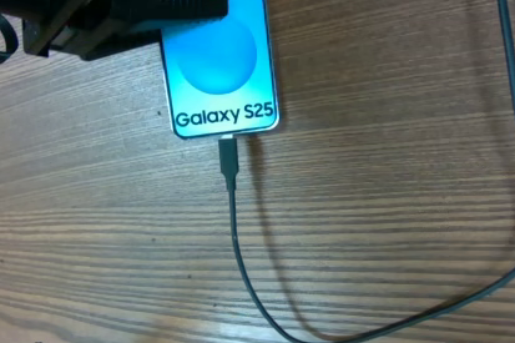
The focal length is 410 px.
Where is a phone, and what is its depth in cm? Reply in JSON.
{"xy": [217, 50], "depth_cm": 25.6}
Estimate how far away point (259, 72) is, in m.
0.257
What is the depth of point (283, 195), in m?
0.281
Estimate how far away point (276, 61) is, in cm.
26.5
